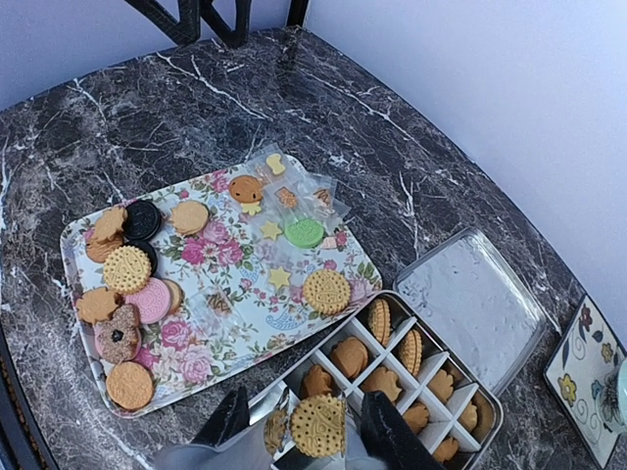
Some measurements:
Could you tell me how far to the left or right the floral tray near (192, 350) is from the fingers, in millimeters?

101 mm to the left

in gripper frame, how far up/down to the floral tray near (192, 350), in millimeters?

126 mm down

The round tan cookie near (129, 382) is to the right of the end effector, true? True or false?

false

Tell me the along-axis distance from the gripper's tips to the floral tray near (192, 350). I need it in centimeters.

14.5 cm

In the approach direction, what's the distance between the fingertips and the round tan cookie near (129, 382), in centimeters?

10.2 cm

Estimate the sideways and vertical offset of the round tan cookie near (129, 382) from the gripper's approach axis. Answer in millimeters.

150 mm to the left / 130 mm down

